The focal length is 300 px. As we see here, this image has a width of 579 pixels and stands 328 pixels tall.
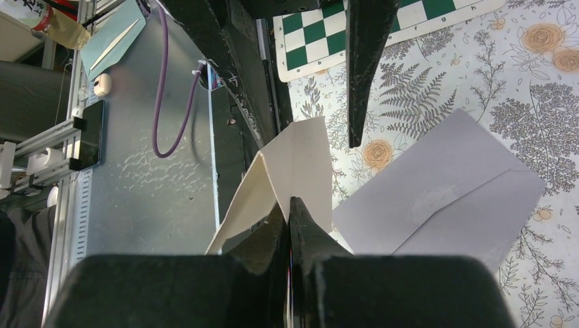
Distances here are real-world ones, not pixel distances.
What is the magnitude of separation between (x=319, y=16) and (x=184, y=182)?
0.375 metres

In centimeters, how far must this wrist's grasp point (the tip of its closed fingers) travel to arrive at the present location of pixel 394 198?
26.9

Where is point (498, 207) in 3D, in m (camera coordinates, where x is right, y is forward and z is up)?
(0.235, 0.332, -0.045)

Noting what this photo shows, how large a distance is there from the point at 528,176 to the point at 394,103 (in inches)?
7.02

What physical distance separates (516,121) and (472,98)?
5.5 centimetres

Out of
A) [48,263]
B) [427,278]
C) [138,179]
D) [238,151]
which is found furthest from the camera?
[48,263]

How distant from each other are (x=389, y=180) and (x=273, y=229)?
0.320 m

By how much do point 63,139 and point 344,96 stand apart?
70.9cm

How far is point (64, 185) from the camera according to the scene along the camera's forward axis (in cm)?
69.3

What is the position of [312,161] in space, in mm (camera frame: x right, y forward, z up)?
(13, 186, 4)

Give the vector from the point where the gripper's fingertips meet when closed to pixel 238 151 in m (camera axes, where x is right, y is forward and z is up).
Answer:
(-0.090, 0.349, 0.045)

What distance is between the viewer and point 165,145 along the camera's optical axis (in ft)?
1.904

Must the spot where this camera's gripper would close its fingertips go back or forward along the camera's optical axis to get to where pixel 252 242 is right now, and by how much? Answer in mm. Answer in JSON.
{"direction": "back", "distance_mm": 61}

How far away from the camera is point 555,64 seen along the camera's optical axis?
342 mm

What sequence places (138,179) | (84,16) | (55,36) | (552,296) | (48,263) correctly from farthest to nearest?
1. (84,16)
2. (55,36)
3. (48,263)
4. (138,179)
5. (552,296)

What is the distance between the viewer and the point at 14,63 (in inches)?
50.31

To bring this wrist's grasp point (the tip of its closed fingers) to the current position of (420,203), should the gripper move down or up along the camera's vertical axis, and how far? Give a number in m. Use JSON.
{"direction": "down", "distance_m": 0.026}

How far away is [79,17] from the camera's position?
0.868 metres

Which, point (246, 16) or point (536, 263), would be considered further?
point (536, 263)

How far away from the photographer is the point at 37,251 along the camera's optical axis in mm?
716

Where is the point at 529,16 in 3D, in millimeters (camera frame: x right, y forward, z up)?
(297, 366, 188)

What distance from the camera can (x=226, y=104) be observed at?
534mm

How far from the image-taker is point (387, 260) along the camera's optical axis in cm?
3.3

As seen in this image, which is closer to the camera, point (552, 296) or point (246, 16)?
point (246, 16)

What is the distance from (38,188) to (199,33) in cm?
86.4

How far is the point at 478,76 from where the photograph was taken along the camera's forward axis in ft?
1.226

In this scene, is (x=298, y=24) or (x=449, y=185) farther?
(x=298, y=24)
